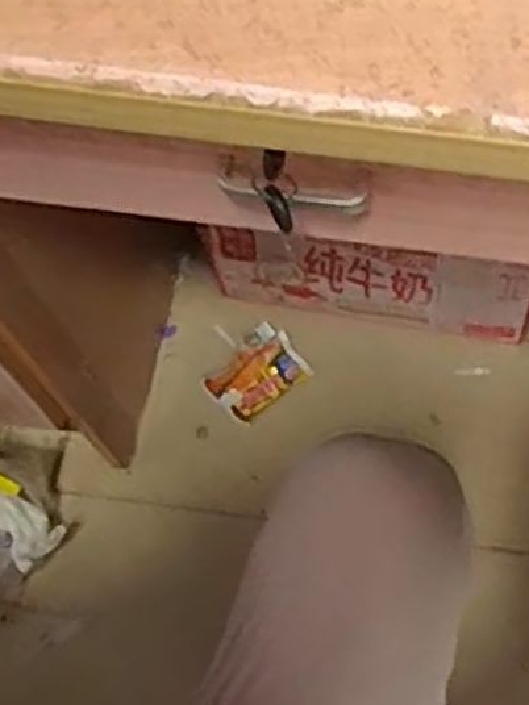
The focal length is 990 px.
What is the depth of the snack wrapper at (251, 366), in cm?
105.2
